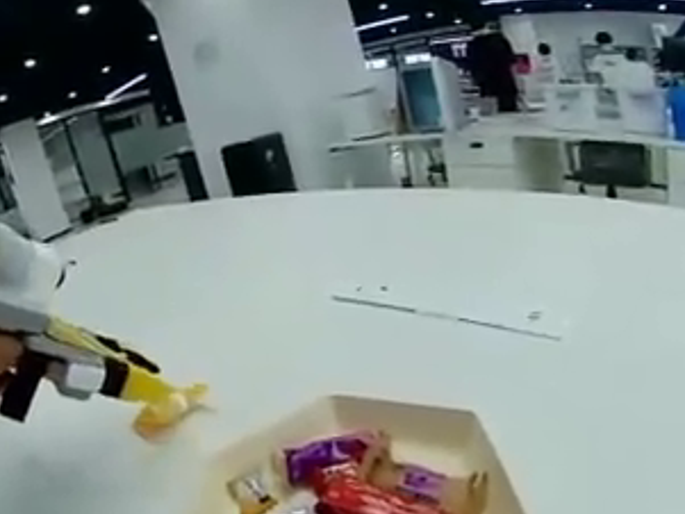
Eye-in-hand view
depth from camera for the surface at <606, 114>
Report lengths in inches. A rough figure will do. ~82 in.
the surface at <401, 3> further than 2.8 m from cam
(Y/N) Y.
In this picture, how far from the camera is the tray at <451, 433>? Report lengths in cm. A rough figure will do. ~31 cm.
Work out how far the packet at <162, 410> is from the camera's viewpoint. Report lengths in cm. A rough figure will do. ~38 cm.
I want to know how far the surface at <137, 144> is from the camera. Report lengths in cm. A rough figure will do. ~556 cm.
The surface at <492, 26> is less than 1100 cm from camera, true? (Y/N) Y.
